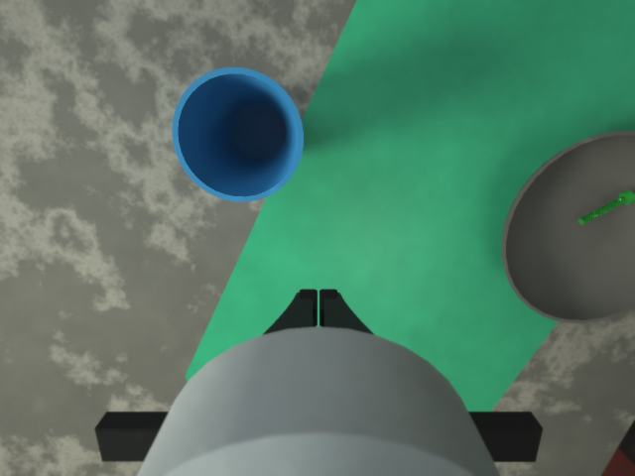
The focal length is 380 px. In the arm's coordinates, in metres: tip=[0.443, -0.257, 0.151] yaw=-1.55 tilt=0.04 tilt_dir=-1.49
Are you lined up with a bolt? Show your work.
Bolt: at (623, 198)
Where the gripper would land: (309, 205)
Error right in the image ≈ 0.260 m
Error up in the image ≈ 0.007 m
Image right, in the arm's axes = (cos(yaw), sin(yaw)) = (cos(-1.55), sin(-1.55)) = (0.021, -1.000)
Image up, in the arm's axes = (-sin(yaw), cos(yaw)) = (1.000, 0.021)
Move = error right · image right + error up · image up = 0.260 · (0.021, -1.000) + 0.007 · (1.000, 0.021) = (0.012, -0.260) m
Target = tip + move = (0.443, -0.257) + (0.012, -0.260) = (0.455, -0.517) m
Length of the move = √(0.012² + (-0.260)²) = 0.260 m
Lined up (within 0.02 m)? 0.260 ≥ 0.02, so no
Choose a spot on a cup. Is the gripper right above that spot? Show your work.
Cup: at (237, 134)
Where the gripper would land: (309, 205)
Error right in the image ≈ -0.056 m
Error up in the image ≈ 0.058 m
Image right, in the arm's axes = (cos(yaw), sin(yaw)) = (cos(-1.55), sin(-1.55)) = (0.021, -1.000)
Image up, in the arm's axes = (-sin(yaw), cos(yaw)) = (1.000, 0.021)
Move = error right · image right + error up · image up = -0.056 · (0.021, -1.000) + 0.058 · (1.000, 0.021) = (0.057, 0.057) m
Target = tip + move = (0.443, -0.257) + (0.057, 0.057) = (0.500, -0.200) m
Length of the move = √(0.057² + 0.057²) = 0.081 m
Lined up (within 0.02 m)? 0.081 ≥ 0.02, so no
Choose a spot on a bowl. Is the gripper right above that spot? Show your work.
Bowl: at (567, 249)
Where the gripper would land: (309, 205)
Error right in the image ≈ 0.228 m
Error up in the image ≈ -0.041 m
Image right, in the arm's axes = (cos(yaw), sin(yaw)) = (cos(-1.55), sin(-1.55)) = (0.021, -1.000)
Image up, in the arm's axes = (-sin(yaw), cos(yaw)) = (1.000, 0.021)
Move = error right · image right + error up · image up = 0.228 · (0.021, -1.000) + (-0.041) · (1.000, 0.021) = (-0.036, -0.229) m
Target = tip + move = (0.443, -0.257) + (-0.036, -0.229) = (0.407, -0.486) m
Length of the move = √((-0.036)² + (-0.229)²) = 0.232 m
Lined up (within 0.02 m)? 0.232 ≥ 0.02, so no
